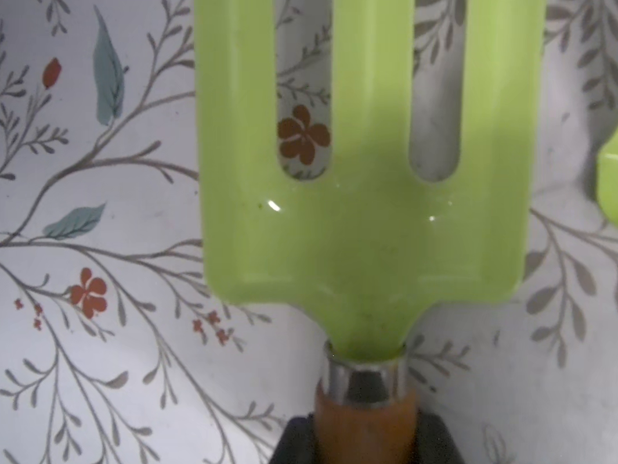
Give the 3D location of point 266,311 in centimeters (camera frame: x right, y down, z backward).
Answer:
(-1.1, 2.1, -11.3)

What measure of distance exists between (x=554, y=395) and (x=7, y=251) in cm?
18.0

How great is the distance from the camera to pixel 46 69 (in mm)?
139

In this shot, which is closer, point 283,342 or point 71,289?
point 283,342

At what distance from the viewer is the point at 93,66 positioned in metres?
0.13

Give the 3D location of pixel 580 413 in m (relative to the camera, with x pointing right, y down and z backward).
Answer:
(0.061, 0.038, -0.082)

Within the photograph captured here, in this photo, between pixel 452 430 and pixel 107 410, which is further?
pixel 107 410

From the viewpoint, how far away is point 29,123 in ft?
0.48

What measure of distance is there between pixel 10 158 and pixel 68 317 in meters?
0.06

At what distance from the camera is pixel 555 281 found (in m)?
0.08

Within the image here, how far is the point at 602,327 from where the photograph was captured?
3.07 inches

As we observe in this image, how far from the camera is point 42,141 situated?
5.65 inches

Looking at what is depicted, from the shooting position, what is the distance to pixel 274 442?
0.12 meters

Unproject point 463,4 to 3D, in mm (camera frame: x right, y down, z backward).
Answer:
(36, -49, -83)

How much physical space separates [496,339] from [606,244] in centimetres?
3.1

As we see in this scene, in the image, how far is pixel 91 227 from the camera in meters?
0.14

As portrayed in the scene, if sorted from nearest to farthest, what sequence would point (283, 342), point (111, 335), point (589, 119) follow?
point (589, 119), point (283, 342), point (111, 335)

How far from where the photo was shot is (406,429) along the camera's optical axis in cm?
7.9

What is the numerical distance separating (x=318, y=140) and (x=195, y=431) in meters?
0.09

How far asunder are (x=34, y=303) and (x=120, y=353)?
1.61 inches

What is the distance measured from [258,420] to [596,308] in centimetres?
9.3

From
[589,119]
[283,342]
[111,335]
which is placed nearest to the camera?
[589,119]
